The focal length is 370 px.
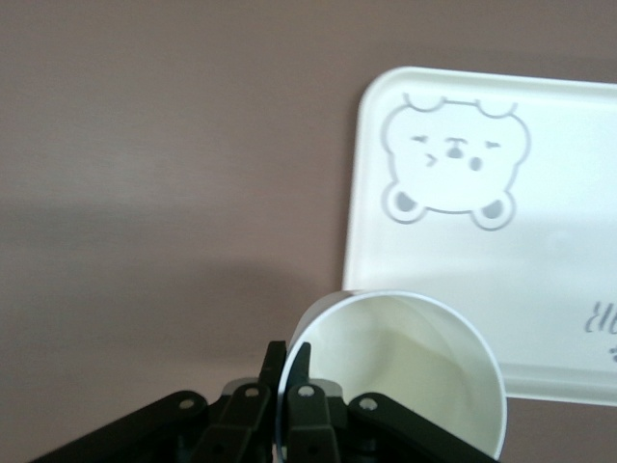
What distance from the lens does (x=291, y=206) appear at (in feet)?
0.875

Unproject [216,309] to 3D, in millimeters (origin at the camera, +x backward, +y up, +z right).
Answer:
(-273, -54, -70)

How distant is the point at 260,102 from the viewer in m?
0.261

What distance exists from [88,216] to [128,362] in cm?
11.1

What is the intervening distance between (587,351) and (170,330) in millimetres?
307

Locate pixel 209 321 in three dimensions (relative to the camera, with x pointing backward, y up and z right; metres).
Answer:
(-0.274, -0.063, -0.075)

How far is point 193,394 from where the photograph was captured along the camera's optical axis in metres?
0.117

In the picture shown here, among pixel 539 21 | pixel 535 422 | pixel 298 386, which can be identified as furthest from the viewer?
pixel 535 422

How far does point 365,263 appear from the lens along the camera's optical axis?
0.266 meters

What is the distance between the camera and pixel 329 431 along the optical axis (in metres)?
0.094

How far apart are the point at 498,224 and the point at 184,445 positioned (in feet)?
0.792

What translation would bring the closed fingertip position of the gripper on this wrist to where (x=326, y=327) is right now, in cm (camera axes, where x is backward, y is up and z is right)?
(-3.2, 1.4, 1.8)

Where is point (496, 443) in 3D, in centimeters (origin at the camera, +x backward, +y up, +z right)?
(-13.5, -7.6, 6.7)

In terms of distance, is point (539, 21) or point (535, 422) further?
point (535, 422)

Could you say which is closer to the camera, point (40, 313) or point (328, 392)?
point (328, 392)

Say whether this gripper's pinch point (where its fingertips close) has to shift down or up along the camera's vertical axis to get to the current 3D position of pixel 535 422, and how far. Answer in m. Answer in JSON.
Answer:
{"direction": "down", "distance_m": 0.078}

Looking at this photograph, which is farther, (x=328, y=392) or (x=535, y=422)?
(x=535, y=422)

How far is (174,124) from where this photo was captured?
0.862 ft

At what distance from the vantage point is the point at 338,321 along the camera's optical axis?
0.197 meters

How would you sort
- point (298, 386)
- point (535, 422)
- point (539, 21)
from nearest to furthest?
point (298, 386), point (539, 21), point (535, 422)

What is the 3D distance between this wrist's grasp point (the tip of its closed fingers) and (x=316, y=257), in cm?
11.6

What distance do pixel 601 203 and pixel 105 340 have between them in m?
0.373

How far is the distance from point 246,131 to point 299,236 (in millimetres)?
83

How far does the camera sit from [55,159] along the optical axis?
0.265 metres

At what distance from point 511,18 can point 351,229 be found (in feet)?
0.597

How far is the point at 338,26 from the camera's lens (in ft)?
0.842

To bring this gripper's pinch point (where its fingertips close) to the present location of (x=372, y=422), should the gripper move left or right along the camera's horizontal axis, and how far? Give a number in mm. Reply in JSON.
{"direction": "right", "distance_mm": 27}
